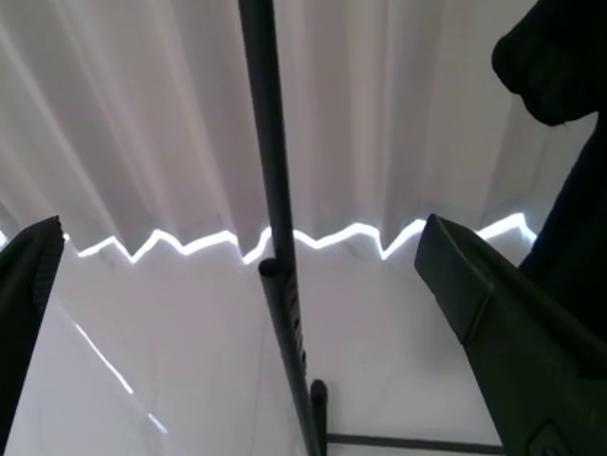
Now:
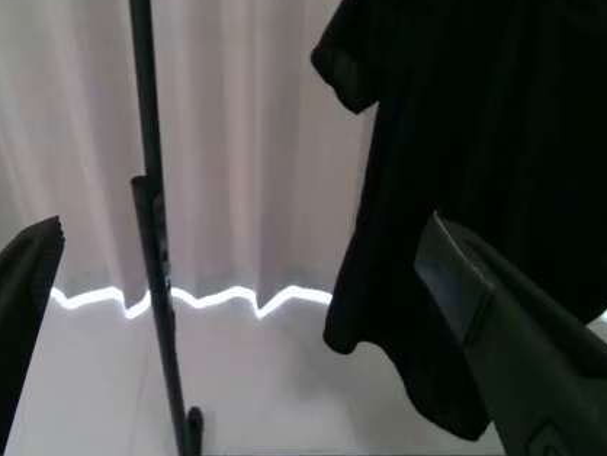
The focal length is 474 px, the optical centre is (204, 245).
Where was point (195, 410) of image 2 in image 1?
[318, 383]
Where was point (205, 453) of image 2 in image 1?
[331, 430]
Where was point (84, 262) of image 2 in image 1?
[197, 211]
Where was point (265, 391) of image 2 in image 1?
[392, 362]
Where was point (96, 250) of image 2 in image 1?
[209, 205]
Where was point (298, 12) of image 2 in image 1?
out of view
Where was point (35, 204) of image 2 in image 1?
[145, 166]
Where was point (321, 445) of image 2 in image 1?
[454, 427]
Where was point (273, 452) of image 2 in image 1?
[401, 430]
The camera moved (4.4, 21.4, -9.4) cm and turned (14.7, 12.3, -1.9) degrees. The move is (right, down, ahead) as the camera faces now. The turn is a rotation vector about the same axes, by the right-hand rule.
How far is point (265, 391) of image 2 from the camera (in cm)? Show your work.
Match in image 1: (392, 362)
Lens distortion: small
With the camera's turn undone = (392, 362) rotated by (-14.7, -12.3, 1.9) degrees = (288, 496)
Parallax in y = 496 − 391 = 105 px
Pixels from centre = 496 − 245 = 251 px
Depth = (focal length × move down − pixels from centre × move ahead) / parallax = (474 × 21.4 − 251 × (-9.4)) / 105 = (10143.6 − (-2359.4)) / 105 = 12503 / 105 = 119.1 cm
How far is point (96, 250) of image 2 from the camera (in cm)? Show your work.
Match in image 1: (209, 205)
Lens distortion: small
With the camera's turn undone = (209, 205) rotated by (-14.7, -12.3, 1.9) degrees = (104, 327)
Parallax in y = 327 − 250 = 77 px
Pixels from centre = 327 − 245 = 82 px
Depth = (focal length × move down − pixels from centre × move ahead) / parallax = (474 × 21.4 − 82 × (-9.4)) / 77 = (10143.6 − (-770.8)) / 77 = 10914.4 / 77 = 141.7 cm
